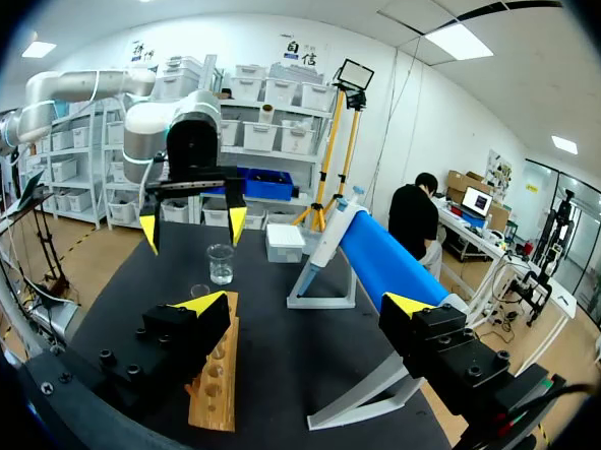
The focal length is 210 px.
1. If I'm looking through this camera, how far away is pixel (479, 158)? Use meters. Roughly is fine.
2.7 metres
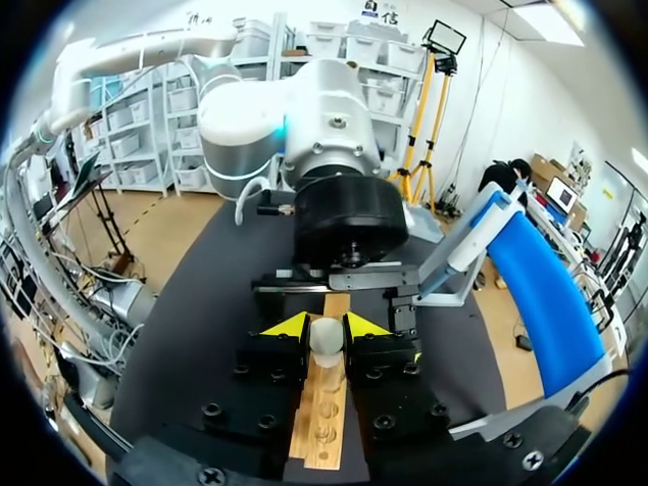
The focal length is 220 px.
2. If I'm looking through this camera, how far away is pixel (214, 329)? Use meters. Roughly is fine.
0.3 metres
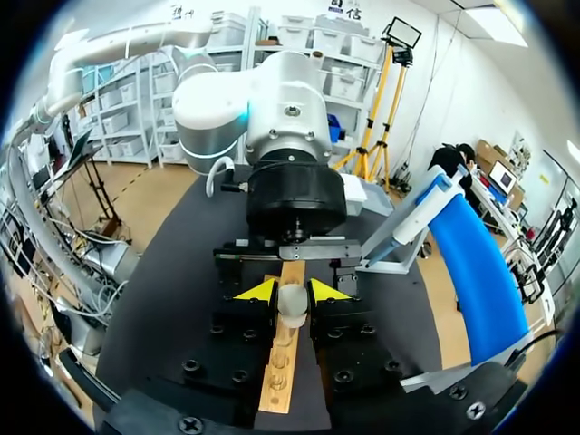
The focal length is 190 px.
3. If I'm looking through this camera, how far away is pixel (431, 248)? Use meters. Roughly is fine.
1.5 metres
